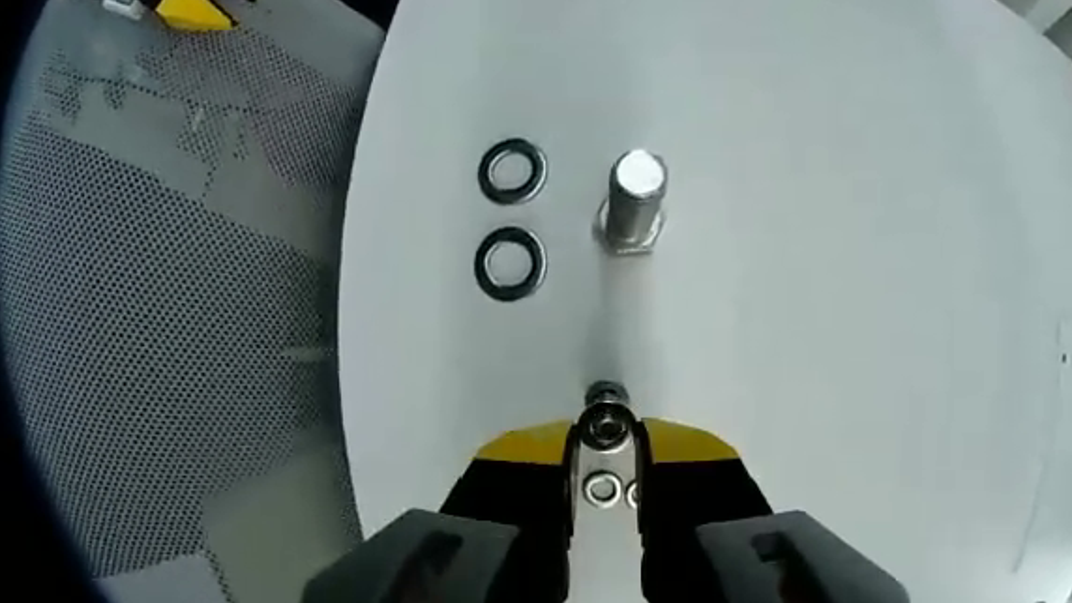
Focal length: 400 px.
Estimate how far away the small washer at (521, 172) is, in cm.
21.2
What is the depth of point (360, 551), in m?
0.043
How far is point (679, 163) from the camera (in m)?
0.195
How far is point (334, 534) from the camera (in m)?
0.178
